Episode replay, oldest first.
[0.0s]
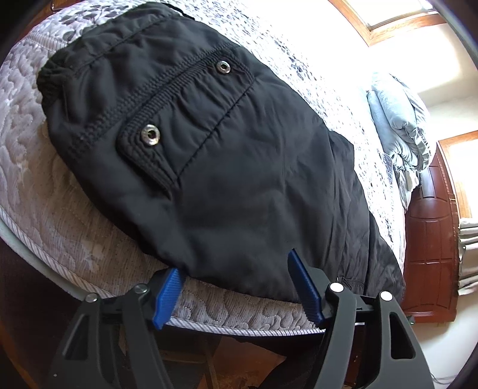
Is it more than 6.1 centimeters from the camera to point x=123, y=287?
Yes.

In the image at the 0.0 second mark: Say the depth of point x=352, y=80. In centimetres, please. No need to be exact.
88 centimeters.

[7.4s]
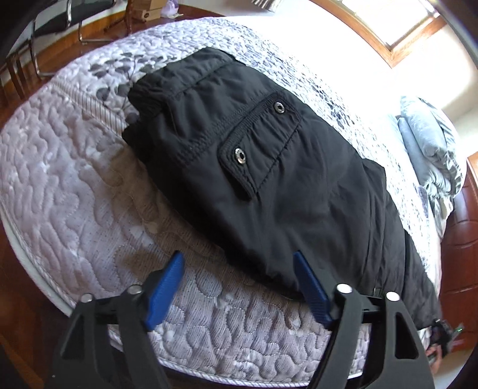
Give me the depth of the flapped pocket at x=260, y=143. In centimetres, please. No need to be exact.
15 centimeters.

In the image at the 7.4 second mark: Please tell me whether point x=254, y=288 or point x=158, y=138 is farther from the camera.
Point x=254, y=288.

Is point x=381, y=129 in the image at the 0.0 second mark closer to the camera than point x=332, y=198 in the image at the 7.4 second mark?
No.

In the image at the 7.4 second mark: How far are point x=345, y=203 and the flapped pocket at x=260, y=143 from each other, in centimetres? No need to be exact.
12 centimeters.

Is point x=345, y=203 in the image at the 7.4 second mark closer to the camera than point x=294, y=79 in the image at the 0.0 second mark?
Yes.

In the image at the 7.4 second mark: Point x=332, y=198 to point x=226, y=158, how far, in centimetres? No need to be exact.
13 centimeters.

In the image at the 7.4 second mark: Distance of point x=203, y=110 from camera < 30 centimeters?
Yes.

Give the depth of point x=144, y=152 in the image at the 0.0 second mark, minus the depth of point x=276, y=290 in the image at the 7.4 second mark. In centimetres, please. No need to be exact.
-7 centimeters.

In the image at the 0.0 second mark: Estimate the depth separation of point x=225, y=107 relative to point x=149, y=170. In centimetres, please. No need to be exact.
3 centimeters.

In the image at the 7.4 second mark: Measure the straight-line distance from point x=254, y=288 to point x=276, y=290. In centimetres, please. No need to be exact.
2 centimeters.

